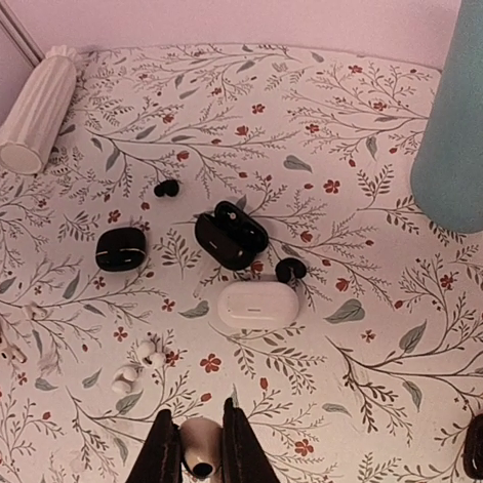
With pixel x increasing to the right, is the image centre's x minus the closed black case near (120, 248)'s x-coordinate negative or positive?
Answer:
positive
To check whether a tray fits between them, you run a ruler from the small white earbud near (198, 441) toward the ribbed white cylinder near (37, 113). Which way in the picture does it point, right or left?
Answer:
left
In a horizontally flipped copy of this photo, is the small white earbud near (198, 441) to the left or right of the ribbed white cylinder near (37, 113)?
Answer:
left
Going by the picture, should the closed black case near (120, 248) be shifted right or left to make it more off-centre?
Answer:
left
